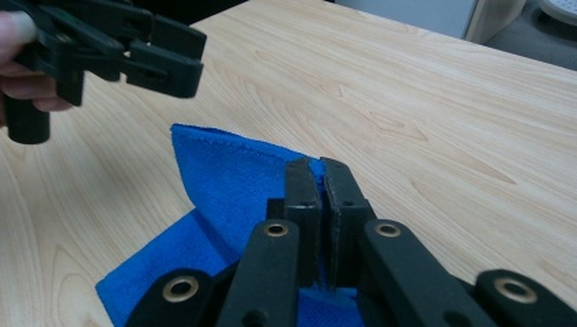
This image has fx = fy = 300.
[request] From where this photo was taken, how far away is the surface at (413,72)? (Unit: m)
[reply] approx. 0.333 meters
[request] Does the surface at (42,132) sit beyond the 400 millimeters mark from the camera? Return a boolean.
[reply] false
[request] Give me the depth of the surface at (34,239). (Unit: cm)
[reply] approx. 23.3 centimeters
